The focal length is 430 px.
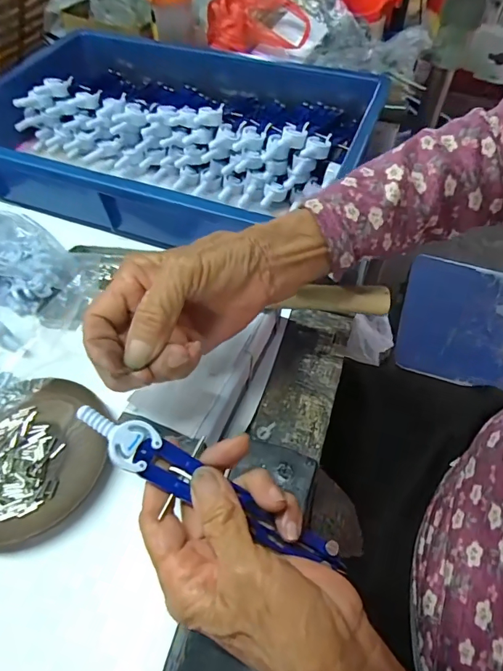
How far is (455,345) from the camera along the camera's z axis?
41.48 inches

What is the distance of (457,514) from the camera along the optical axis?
0.907ft

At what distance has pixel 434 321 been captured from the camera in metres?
1.08

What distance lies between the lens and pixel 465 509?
27.5 centimetres

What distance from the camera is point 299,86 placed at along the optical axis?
0.53 m

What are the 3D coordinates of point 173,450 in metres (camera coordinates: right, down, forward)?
(-0.041, 0.060, 0.222)

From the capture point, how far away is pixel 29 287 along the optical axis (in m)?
0.38

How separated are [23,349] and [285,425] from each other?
230 millimetres

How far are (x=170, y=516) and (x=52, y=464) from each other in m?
0.13

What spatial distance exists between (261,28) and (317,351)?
1.941 ft

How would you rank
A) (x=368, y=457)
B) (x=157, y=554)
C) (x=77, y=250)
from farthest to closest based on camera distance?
1. (x=368, y=457)
2. (x=77, y=250)
3. (x=157, y=554)

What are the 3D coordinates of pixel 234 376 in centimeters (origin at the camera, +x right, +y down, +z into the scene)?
(-1.2, 2.8, 29.6)

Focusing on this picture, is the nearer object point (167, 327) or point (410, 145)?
point (167, 327)

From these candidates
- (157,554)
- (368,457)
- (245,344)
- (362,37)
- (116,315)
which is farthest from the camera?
(362,37)

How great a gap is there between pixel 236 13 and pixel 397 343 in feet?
2.42

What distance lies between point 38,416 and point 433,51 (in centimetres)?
77.6

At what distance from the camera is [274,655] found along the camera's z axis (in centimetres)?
16.3

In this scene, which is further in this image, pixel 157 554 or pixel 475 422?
pixel 475 422

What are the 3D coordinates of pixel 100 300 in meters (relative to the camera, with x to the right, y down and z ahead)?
(-0.083, -0.019, 0.234)

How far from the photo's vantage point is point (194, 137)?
18.31 inches

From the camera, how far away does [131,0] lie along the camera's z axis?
0.72m

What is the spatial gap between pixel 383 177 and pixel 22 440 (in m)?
0.31
